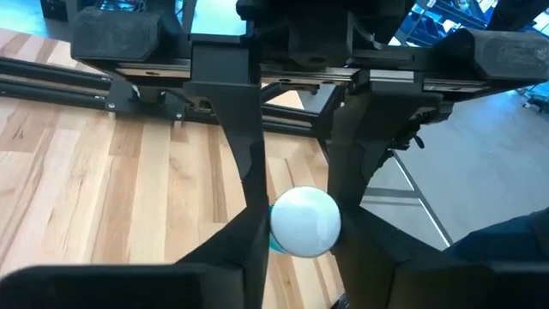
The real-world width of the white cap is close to 2 cm.
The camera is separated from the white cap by 9 cm.
